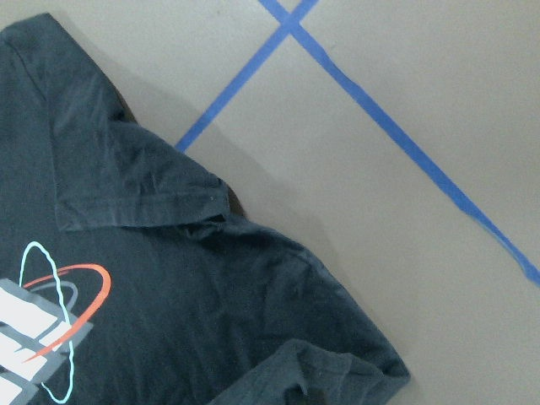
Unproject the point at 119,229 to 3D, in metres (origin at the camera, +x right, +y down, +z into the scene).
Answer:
(-0.140, 0.026, 0.360)

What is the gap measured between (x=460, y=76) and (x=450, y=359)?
212mm

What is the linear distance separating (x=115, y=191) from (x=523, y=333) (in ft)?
1.153

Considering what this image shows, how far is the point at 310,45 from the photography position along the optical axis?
30.4 centimetres

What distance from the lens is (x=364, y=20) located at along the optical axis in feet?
0.958

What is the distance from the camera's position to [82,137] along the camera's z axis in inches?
13.69

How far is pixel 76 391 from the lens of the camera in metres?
0.386

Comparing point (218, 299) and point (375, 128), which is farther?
point (218, 299)

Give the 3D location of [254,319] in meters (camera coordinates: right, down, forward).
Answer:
(-0.014, 0.101, 0.334)

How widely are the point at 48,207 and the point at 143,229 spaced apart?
0.348ft

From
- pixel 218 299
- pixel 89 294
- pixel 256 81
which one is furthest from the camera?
pixel 89 294

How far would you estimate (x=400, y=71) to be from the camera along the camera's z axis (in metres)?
0.288

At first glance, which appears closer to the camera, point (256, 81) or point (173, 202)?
point (256, 81)

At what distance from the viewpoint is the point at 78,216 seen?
1.219 ft

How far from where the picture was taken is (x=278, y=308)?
328 millimetres

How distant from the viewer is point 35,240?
1.268ft

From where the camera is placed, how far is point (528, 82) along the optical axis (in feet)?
0.881

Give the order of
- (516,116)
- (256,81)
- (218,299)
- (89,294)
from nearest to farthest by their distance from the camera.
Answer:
(516,116)
(256,81)
(218,299)
(89,294)

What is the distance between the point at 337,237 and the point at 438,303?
9.0 cm

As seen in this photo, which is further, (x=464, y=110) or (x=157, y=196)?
(x=157, y=196)

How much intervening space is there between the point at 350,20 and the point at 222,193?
16.8 cm

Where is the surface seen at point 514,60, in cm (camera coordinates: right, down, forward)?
(16.9, -9.8, 27.0)

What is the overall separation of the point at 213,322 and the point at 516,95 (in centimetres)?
29.6
